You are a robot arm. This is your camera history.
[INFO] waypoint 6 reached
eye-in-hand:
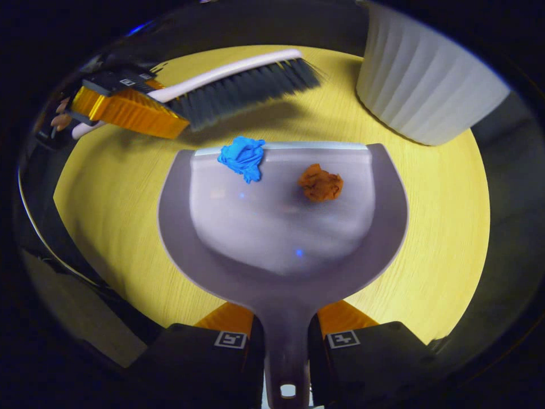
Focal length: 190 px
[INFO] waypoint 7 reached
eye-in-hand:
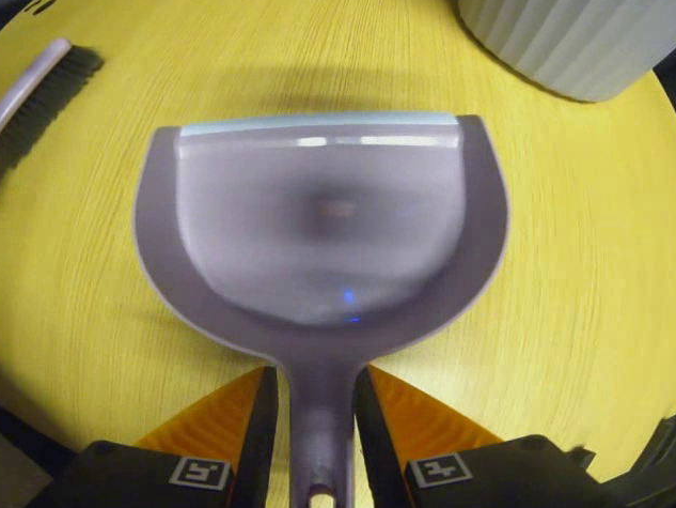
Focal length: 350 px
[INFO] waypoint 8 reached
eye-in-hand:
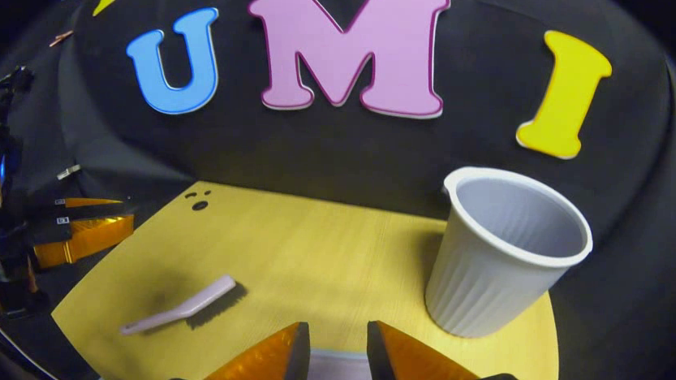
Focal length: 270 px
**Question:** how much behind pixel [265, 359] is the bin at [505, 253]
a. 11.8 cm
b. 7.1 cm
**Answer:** a. 11.8 cm

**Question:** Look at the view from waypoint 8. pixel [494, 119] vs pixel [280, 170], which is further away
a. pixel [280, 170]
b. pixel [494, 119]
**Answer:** a. pixel [280, 170]

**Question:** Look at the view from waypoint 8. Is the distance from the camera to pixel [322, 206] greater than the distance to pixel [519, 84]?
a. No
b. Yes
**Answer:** b. Yes

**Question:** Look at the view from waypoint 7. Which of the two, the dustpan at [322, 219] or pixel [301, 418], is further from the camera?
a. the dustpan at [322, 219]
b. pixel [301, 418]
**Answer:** a. the dustpan at [322, 219]

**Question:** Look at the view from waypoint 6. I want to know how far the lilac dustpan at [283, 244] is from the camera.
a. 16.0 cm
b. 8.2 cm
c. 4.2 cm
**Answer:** a. 16.0 cm

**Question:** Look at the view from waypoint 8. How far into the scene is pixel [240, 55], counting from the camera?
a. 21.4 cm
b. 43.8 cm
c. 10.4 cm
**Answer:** b. 43.8 cm

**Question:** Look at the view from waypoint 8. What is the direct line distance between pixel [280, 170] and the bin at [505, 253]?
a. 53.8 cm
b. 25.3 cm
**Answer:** a. 53.8 cm

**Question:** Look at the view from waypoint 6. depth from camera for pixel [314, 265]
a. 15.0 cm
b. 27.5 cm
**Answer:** a. 15.0 cm

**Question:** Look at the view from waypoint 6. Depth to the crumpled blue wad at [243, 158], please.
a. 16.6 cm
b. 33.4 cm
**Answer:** a. 16.6 cm

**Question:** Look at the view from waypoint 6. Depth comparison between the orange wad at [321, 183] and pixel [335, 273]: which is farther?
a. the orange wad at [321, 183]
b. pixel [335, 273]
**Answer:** a. the orange wad at [321, 183]

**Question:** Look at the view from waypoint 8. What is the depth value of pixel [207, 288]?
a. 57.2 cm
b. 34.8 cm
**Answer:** b. 34.8 cm

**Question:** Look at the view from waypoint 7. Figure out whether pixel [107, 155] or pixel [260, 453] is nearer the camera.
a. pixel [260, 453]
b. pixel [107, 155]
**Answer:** a. pixel [260, 453]

